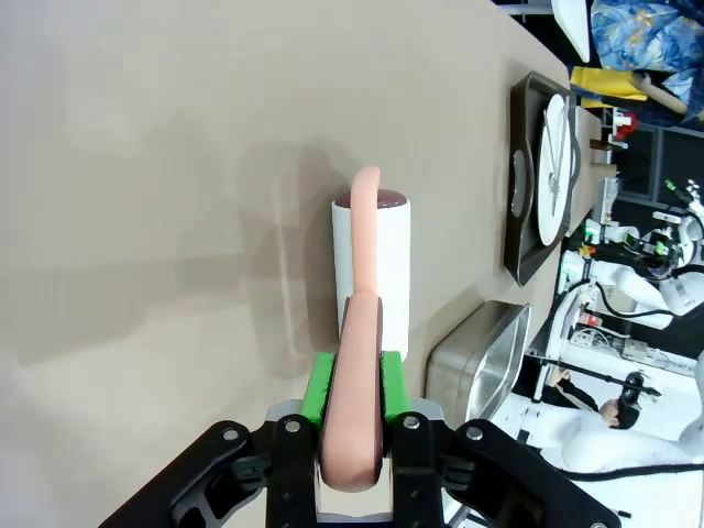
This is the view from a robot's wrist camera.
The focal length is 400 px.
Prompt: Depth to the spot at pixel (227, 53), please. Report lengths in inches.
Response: 6.1 inches.

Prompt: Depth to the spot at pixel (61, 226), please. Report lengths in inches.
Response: 4.7 inches.

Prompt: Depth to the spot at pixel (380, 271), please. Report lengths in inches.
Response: 8.3 inches.

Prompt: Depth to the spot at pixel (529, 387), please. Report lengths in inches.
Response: 75.5 inches.

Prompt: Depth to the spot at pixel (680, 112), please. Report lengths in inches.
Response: 39.3 inches.

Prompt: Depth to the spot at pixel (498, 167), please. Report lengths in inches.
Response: 17.1 inches.

